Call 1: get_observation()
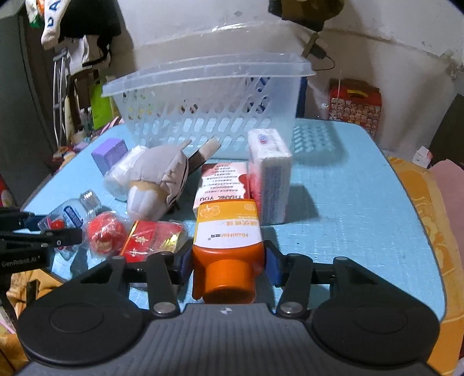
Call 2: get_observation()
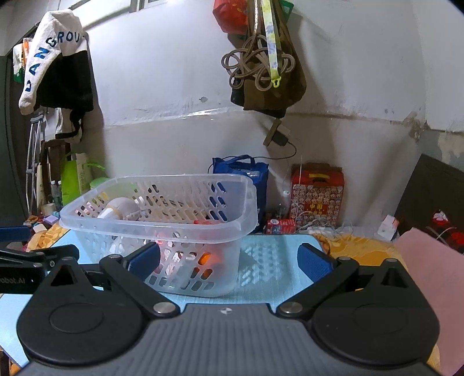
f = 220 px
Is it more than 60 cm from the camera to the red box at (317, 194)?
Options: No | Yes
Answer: Yes
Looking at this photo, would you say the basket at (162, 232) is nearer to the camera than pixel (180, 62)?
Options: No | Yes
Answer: Yes
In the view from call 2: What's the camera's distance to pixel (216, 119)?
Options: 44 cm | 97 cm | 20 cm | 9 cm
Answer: 97 cm
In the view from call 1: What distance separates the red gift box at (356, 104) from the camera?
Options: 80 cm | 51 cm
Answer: 80 cm
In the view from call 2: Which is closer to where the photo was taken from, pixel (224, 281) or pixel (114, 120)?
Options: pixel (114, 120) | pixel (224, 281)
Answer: pixel (224, 281)
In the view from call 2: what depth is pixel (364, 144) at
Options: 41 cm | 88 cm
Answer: 88 cm
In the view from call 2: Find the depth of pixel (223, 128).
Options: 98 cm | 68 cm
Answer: 98 cm
